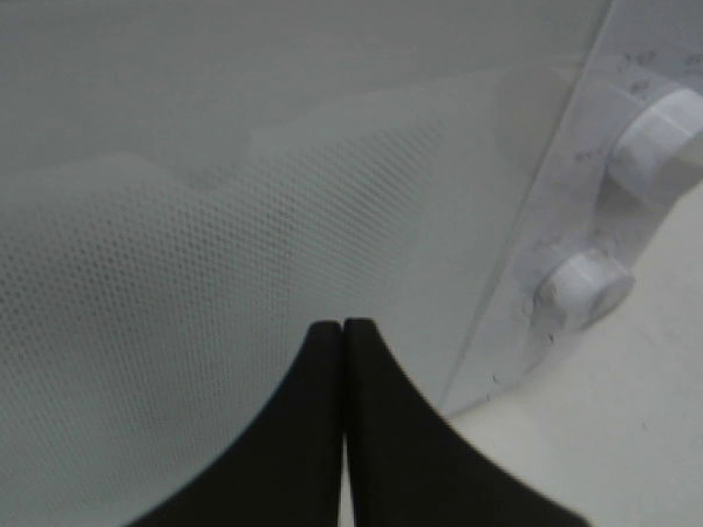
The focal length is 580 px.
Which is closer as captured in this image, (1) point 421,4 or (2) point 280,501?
(2) point 280,501

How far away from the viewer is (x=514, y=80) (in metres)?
0.159

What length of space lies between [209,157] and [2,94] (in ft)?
0.133

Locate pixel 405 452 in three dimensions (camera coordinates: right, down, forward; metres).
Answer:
(0.007, 0.024, 0.074)

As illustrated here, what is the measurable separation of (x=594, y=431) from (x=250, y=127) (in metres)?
0.289

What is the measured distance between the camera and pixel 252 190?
5.47 inches

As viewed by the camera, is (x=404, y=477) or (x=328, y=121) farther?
(x=328, y=121)

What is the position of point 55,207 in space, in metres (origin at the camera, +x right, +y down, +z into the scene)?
(-0.061, -0.011, 0.118)

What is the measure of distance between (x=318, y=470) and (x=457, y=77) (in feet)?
0.363

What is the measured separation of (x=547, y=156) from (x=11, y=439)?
0.589 feet

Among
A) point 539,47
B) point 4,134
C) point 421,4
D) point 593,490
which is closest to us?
point 4,134

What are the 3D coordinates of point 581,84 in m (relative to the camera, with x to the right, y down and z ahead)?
(0.069, -0.054, 0.174)

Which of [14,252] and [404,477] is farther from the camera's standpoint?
[14,252]

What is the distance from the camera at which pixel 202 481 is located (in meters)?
0.069

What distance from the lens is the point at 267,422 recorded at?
83 mm

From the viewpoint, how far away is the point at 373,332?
0.367 feet

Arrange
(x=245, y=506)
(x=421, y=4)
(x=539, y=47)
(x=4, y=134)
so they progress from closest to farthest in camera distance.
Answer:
(x=245, y=506), (x=4, y=134), (x=421, y=4), (x=539, y=47)

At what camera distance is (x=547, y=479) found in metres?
0.312

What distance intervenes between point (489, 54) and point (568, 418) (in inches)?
9.97

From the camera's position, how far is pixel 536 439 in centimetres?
32.8

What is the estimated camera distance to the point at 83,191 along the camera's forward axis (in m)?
0.118

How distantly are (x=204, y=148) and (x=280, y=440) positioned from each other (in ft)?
0.234

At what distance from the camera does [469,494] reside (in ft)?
0.210
